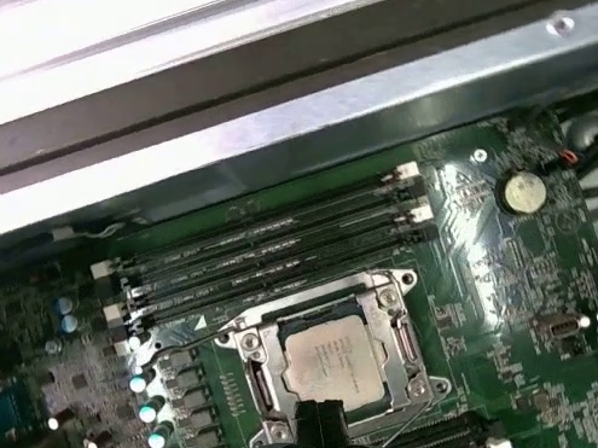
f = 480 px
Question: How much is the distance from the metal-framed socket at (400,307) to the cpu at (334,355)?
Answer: They're about 4.0 cm apart.

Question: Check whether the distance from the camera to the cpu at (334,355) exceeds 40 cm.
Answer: No

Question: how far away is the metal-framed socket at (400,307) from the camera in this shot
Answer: About 23.1 cm.

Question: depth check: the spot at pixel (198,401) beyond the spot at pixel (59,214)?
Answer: Yes

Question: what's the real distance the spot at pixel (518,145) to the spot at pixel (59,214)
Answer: They're about 22.0 cm apart.

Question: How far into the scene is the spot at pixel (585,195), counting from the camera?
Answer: Maybe 25.4 cm.

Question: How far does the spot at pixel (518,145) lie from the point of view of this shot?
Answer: 24.0 cm or so.

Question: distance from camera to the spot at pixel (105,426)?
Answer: Around 23.2 cm.

